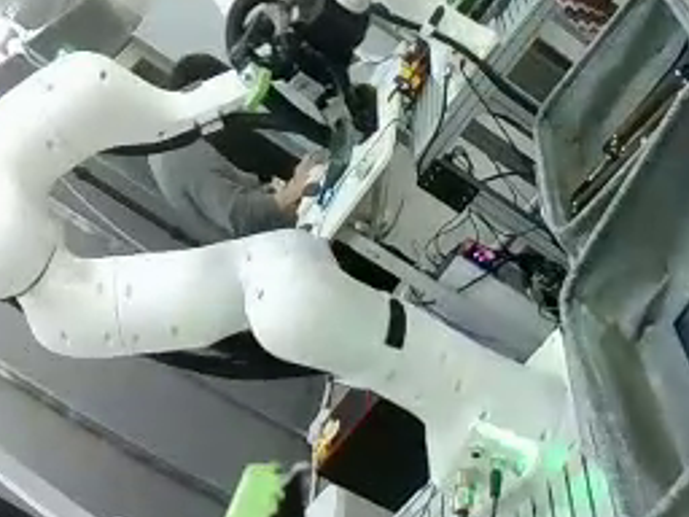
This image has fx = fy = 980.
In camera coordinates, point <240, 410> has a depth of 488 centimeters.
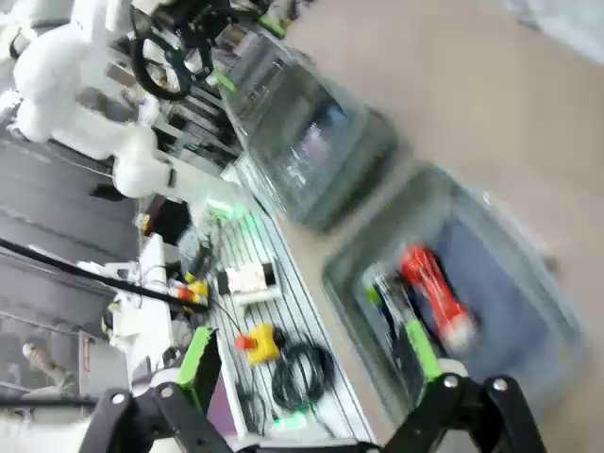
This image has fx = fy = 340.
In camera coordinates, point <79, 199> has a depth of 381 centimeters.
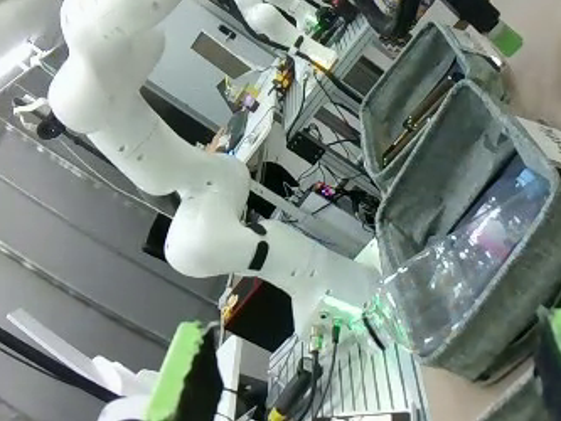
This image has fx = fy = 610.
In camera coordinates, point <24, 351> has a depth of 72 centimeters.
